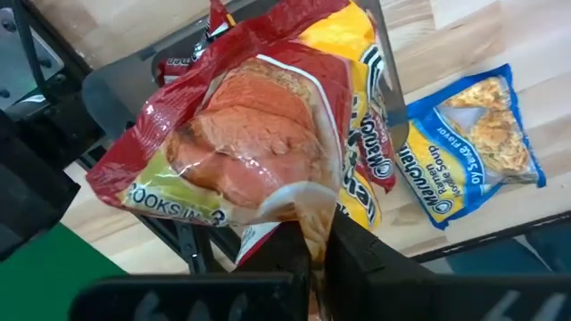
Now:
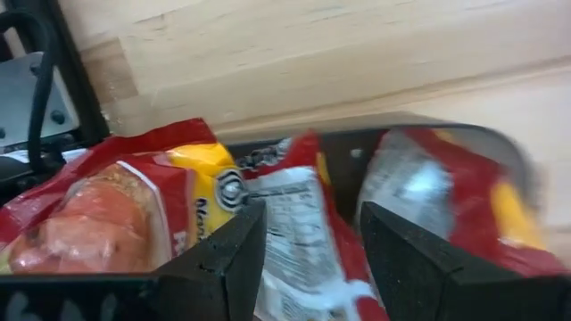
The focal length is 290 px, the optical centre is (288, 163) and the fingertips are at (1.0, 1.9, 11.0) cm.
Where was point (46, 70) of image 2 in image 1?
[23, 20]
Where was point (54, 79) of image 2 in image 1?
[30, 29]
